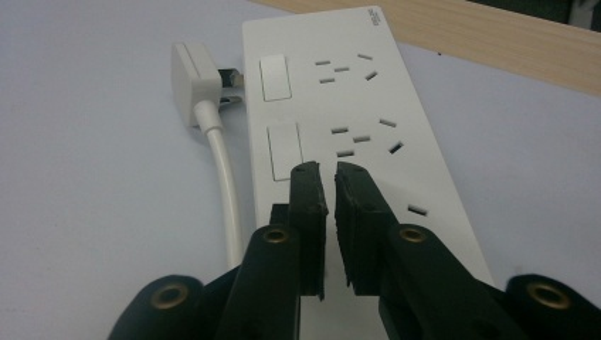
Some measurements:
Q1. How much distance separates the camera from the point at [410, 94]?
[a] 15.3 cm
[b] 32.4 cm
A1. a

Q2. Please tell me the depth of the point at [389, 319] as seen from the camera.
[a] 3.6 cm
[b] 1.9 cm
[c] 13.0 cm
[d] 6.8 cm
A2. d

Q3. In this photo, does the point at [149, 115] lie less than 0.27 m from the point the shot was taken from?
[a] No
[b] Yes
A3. b

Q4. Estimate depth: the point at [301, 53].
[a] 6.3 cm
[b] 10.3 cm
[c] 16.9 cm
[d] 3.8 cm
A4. c

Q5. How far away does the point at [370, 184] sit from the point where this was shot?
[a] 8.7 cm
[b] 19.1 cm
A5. a

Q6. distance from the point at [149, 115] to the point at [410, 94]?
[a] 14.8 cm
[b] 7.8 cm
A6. a

